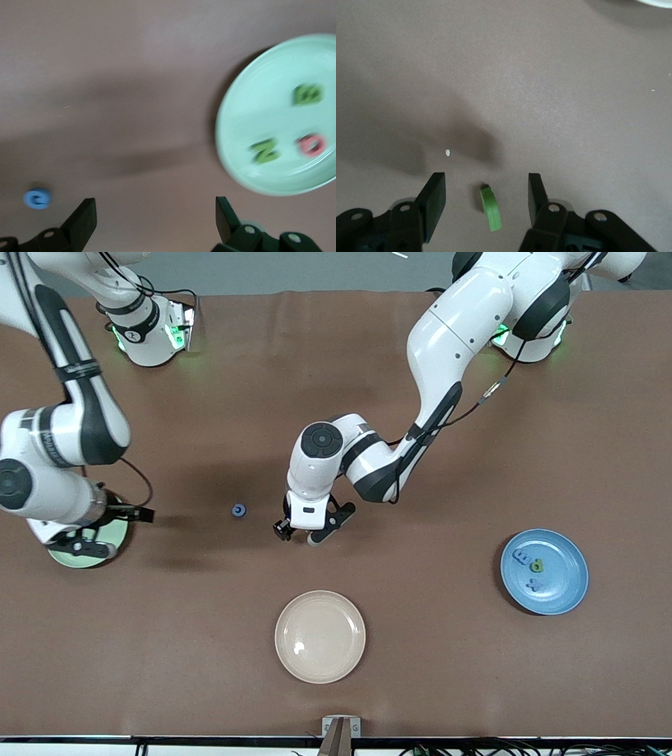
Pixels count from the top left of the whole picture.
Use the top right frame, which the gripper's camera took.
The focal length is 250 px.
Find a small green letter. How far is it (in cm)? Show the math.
Location: (490, 207)
Edges: (485, 184), (496, 230)
Apparent span = √((496 - 485)² + (230 - 184)²) = 47 px
Real span ≈ 3.2 cm
Distance = focal length × real span / apparent span = 250 × 3.2 / 47 = 17.0 cm
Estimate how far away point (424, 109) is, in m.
0.165
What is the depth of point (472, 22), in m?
0.161
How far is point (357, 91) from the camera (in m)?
0.152
